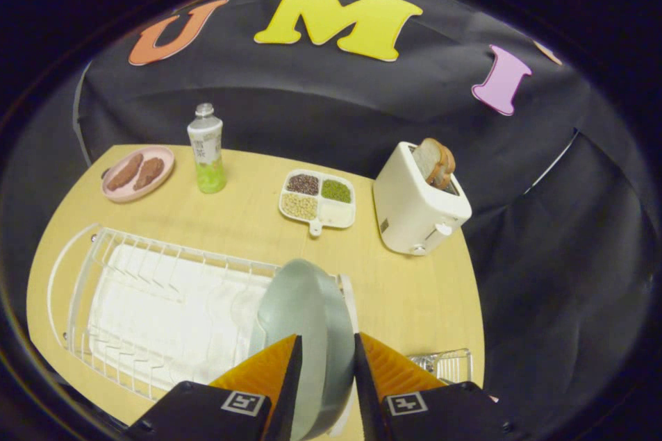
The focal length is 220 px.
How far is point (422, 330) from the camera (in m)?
0.393
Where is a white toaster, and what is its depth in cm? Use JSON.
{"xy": [417, 202], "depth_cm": 36.0}
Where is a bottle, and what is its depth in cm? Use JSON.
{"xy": [205, 148], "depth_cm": 32.2}
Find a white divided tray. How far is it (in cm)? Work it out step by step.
Position in the image: (318, 198)
Edges: (280, 195), (355, 212)
Size in the image = √((355 - 280)² + (212 - 195)²) = 77 px
True size ≈ 17.1 cm
Distance = focal length × true size / size in the image = 220 × 17.1 / 77 = 48.9 cm
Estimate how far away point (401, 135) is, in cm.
52.6
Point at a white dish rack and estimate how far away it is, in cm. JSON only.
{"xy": [152, 305], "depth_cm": 26.1}
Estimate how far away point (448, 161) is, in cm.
33.3
